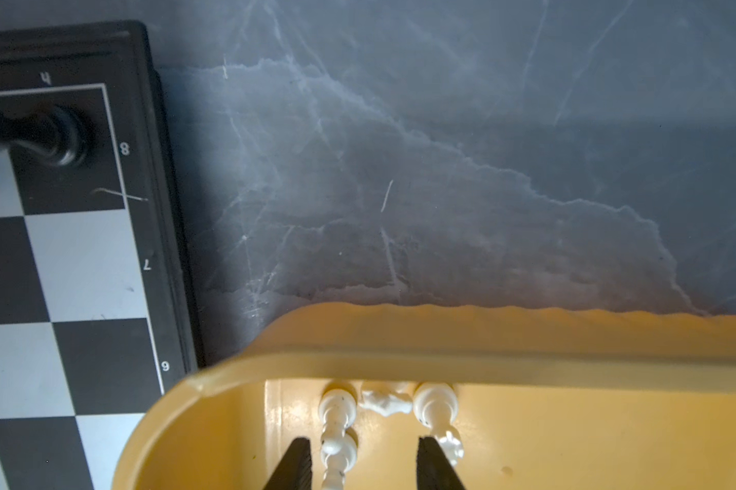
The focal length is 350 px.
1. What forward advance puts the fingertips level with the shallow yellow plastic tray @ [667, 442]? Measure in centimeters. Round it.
3 cm from the fingertips.
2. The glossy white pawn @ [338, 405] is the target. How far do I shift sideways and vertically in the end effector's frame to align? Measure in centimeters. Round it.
Move the gripper 1 cm left and 2 cm down.
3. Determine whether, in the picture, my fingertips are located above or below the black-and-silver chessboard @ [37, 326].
In the picture, the fingertips are below the black-and-silver chessboard @ [37, 326].
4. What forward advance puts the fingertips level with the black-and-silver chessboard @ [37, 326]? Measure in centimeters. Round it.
4 cm from the fingertips.
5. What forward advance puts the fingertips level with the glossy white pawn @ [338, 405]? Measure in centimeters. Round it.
4 cm from the fingertips.
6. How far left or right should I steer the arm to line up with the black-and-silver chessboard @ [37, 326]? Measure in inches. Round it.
Approximately 5 in left.
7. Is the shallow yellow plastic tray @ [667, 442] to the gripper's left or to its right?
Pretty sure it's right.
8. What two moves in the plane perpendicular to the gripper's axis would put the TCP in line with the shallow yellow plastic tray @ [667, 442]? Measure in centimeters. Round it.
Move 13 cm right and 4 cm down.
